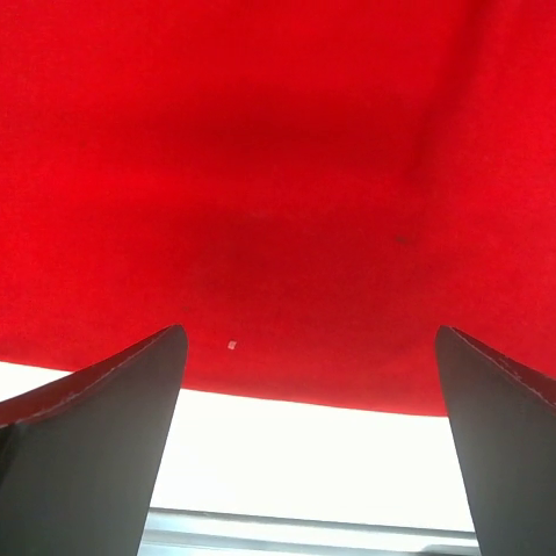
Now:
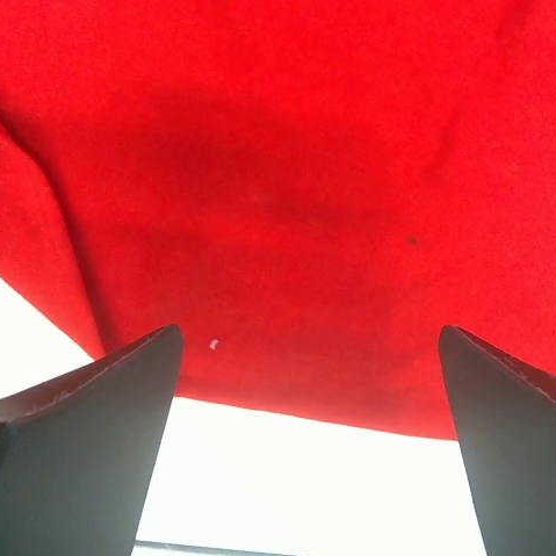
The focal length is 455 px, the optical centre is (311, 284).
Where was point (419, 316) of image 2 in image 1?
[413, 307]
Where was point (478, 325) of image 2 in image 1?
[471, 312]
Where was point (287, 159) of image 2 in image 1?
[278, 178]
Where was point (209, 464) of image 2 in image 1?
[238, 450]
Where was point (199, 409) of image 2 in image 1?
[224, 401]
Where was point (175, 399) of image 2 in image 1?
[204, 394]
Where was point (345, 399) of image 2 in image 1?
[352, 387]
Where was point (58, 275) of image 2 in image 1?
[98, 296]
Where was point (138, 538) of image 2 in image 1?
[185, 514]
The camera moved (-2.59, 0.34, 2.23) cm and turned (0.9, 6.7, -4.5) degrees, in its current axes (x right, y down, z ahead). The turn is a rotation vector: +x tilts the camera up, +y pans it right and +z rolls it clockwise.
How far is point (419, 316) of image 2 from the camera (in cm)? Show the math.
In image 1: (413, 307)
Lens distortion: small
Corrected for the turn = (413, 307) rotated by (-0.9, -6.7, 4.5) degrees = (356, 319)
Parallax in x = 356 - 419 = -63 px
Pixels from centre = 356 - 311 = 45 px
Depth = (focal length * move right - pixels from centre * move ahead) / parallax = (455 * (-2.59) - 45 * 2.23) / (-63) = (-1178.45 - 100.35) / (-63) = -1278.8 / (-63) = 20.3 cm
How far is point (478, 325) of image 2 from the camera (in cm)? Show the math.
In image 1: (471, 312)
Lens distortion: small
Corrected for the turn = (471, 312) rotated by (-0.9, -6.7, 4.5) degrees = (411, 328)
Parallax in x = 411 - 478 = -67 px
Pixels from centre = 411 - 311 = 100 px
Depth = (focal length * move right - pixels from centre * move ahead) / parallax = (455 * (-2.59) - 100 * 2.23) / (-67) = (-1178.45 - 223) / (-67) = -1401.45 / (-67) = 20.9 cm
